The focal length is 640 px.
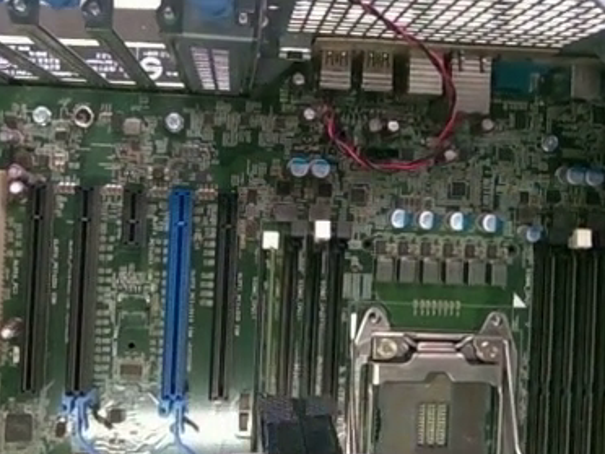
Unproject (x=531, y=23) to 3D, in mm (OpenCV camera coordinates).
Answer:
(81, -72, 226)

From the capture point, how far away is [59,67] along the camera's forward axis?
23.6cm

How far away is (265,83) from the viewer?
286mm

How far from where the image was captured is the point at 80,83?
273 mm

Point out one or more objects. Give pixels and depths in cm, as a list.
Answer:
- motherboard [397,179]: 29.5 cm

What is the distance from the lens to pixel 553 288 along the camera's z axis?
11.94 inches

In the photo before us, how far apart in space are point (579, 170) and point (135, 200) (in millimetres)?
200

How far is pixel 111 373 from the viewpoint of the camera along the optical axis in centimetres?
28.6

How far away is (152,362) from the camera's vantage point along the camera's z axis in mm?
287

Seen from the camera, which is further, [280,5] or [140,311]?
[140,311]

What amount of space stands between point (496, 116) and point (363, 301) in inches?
4.15

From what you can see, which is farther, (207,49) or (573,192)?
(573,192)

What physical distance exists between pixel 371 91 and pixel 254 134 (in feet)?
0.186

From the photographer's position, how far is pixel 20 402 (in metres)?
0.282

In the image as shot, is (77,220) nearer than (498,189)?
Yes

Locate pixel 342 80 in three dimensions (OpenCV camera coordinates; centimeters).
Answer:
(1.7, -6.3, 27.3)

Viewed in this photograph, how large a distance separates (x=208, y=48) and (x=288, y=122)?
104mm

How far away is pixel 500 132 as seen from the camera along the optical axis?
299 mm
